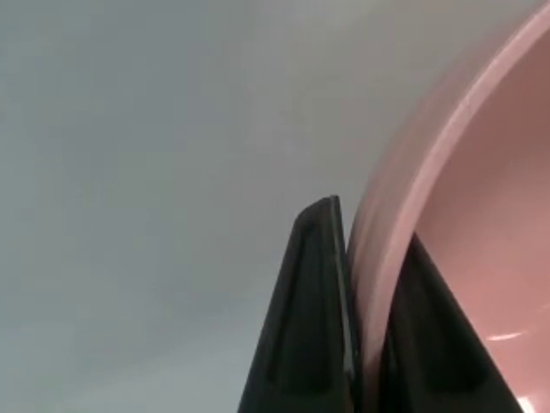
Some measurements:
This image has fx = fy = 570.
Operator: Who's farther from the camera here, point (441, 249) or point (413, 391)? Format: JSON
Robot: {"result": "point (441, 249)"}
Operator: Estimate the camera's range to point (4, 321). [cm] Format: JSON
Robot: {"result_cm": 19.6}
Operator: Which is closer to the camera if you compare point (460, 386) and point (39, 403)? Format: JSON
Robot: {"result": "point (460, 386)"}
Operator: Find the depth of point (538, 219). [cm] Format: JSON
Robot: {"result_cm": 14.3}
Operator: From where this photo was taken, how far away is point (462, 384), in cm? Format: JSON
Robot: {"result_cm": 7.4}
Operator: Estimate the true distance between point (39, 403) and point (538, 219). [cm] Format: JSON
Robot: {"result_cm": 20.2}
